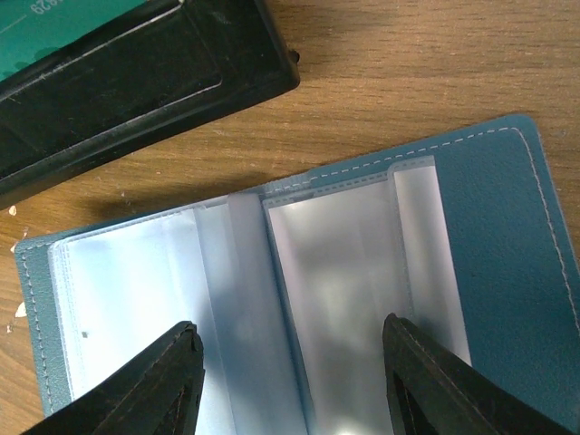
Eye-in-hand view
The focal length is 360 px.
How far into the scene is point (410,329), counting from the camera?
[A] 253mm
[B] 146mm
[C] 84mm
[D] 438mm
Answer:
[C]
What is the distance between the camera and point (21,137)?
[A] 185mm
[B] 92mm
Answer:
[B]
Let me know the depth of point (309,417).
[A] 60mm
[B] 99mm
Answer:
[B]
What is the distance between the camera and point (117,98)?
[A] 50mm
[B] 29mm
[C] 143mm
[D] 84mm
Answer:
[D]
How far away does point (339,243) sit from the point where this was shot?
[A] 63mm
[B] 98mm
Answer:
[B]
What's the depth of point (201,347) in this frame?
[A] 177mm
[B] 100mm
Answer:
[B]
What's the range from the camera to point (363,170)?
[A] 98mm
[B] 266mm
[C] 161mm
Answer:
[A]
